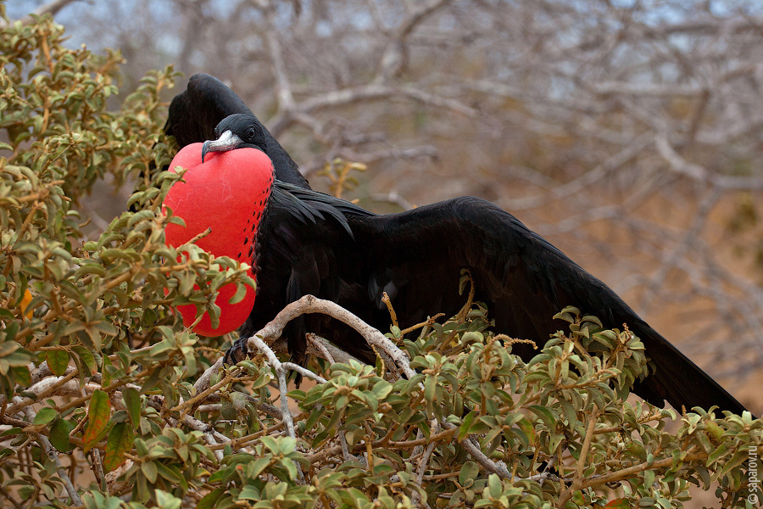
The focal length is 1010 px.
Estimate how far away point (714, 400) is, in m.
1.241
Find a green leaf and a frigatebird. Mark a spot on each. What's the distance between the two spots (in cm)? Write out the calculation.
Green leaf: at (96, 419), depth ~ 101.4 cm
Frigatebird: at (411, 261), depth ~ 143.7 cm
Difference in the image plane ~ 36.3 cm
Depth difference = 143.7 - 101.4 = 42.3 cm
Distance = sqrt(difference in the image plane**2 + depth difference**2) = sqrt(36.3**2 + 42.3**2) = 55.7 cm
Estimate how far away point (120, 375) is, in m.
1.001
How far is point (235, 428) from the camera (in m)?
1.131
